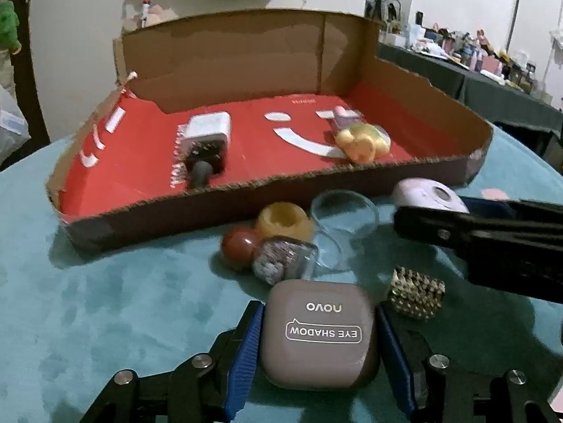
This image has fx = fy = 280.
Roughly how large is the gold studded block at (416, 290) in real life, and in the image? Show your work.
Real size ≈ 2.4 cm
Edges: (408, 317), (422, 273)
Size in pixels = √((422 − 408)² + (317 − 273)²) = 46 px
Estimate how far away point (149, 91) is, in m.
0.28
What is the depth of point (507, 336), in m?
0.14
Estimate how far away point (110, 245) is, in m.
0.15
